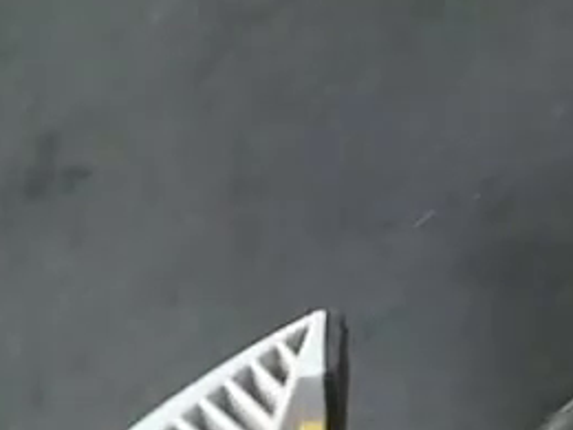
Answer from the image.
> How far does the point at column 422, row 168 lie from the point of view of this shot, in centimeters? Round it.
15cm
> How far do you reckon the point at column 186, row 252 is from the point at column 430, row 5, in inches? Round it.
2in
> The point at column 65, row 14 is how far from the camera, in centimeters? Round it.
18cm
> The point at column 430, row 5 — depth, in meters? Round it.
0.15m
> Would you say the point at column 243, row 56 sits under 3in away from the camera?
no
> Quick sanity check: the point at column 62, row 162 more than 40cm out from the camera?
no
